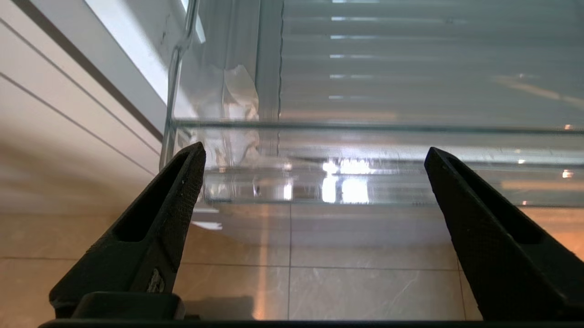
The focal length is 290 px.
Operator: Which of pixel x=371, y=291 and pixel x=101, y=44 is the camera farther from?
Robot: Pixel x=371, y=291.
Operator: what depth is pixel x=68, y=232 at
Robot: Approx. 947 mm.
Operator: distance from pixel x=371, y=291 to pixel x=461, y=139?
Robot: Approx. 831 mm.
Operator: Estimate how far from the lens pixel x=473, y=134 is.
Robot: Approx. 277 mm.
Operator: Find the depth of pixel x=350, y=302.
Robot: Approx. 969 mm.
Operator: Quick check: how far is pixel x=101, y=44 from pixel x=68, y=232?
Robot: Approx. 1044 mm.
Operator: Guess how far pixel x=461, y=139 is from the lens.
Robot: Approx. 281 mm.
